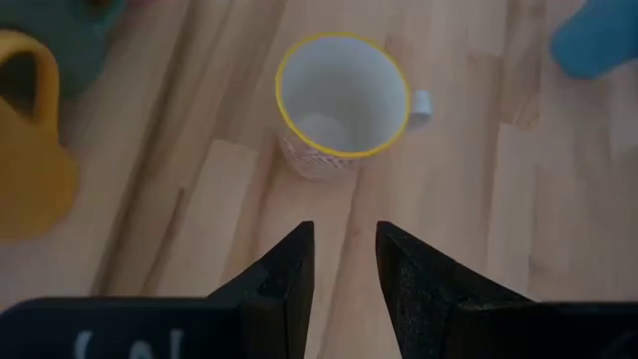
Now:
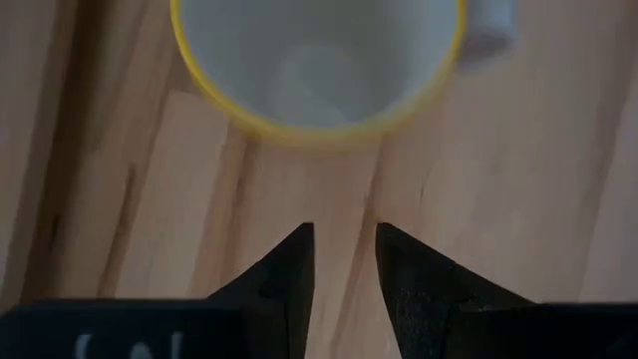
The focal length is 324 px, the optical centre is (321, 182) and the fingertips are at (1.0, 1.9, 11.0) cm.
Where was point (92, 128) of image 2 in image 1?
[152, 163]
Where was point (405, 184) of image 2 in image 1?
[373, 207]
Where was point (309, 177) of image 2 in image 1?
[309, 200]
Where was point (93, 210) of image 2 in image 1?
[147, 224]
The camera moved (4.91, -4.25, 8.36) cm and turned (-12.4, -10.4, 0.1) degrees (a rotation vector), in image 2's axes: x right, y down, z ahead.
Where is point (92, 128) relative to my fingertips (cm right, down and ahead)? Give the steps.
In image 1: (152, 163)
Lens distortion: small
With the camera's turn undone = (152, 163) rotated by (12.4, 10.4, -0.1) degrees = (217, 95)
Shift in x = 217 - 92 = 125 px
Pixels from centre = 217 - 321 = -104 px
Depth = (focal length · move right - pixels from centre · move ahead) / shift = (324 · 4.91 - (-104) · 8.36) / 125 = (1590.84 - (-869.44)) / 125 = 2460.28 / 125 = 19.7 cm
Right of the camera ≈ -14.1 cm
Down from the camera ≈ -3.4 cm
Offset = (right, down, depth) - fingertips = (-14.1, -3.4, 19.7) - (1.0, 1.9, 11.0) = (-15.1, -5.3, 8.7) cm
Between the fingers? no
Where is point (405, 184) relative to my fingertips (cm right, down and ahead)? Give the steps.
In image 1: (373, 207)
Lens distortion: small
With the camera's turn undone = (373, 207) rotated by (12.4, 10.4, -0.1) degrees = (437, 136)
Shift in y = 136 - 184 = -48 px
Pixels from centre = 136 - 182 = -46 px
Depth = (focal length · move down - pixels from centre · move ahead) / shift = (324 · (-4.25) - (-46) · 8.36) / (-48) = (-1377 - (-384.56)) / (-48) = -992.44 / (-48) = 20.7 cm
Right of the camera = (x - centre x) · depth / focal length = (405 - 321) · 20.7 / 324 = 5.4 cm
Down from the camera = (y - centre y) · depth / focal length = (184 - 182) · 20.7 / 324 = 0.1 cm
Offset = (right, down, depth) - fingertips = (5.4, 0.1, 20.7) - (1.0, 1.9, 11.0) = (4.4, -1.8, 9.7) cm
Between the fingers? no
